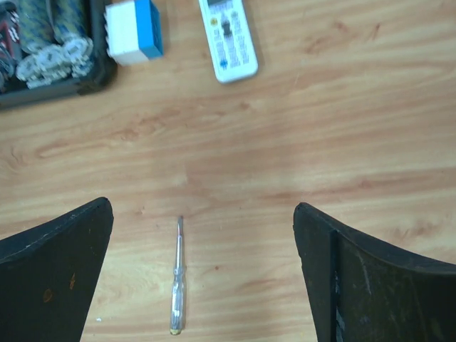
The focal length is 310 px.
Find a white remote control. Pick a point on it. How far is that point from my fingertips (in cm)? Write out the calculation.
Where the fingertips would meet: pixel (201, 206), depth ~ 14.9 cm
White remote control: pixel (224, 14), depth ~ 35.4 cm
Ahead = object depth - fingertip depth = 35.4 - 14.9 = 20.5 cm
Right of the fingertips ~ 1.8 cm
Down from the fingertips ~ -19.8 cm
Straight-line distance = sqrt(ahead**2 + right**2 + down**2) = sqrt(20.5**2 + 1.8**2 + (-19.8)**2) = 28.6 cm
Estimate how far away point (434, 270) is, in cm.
6.3
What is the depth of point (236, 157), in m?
0.359
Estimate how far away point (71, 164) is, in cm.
40.3
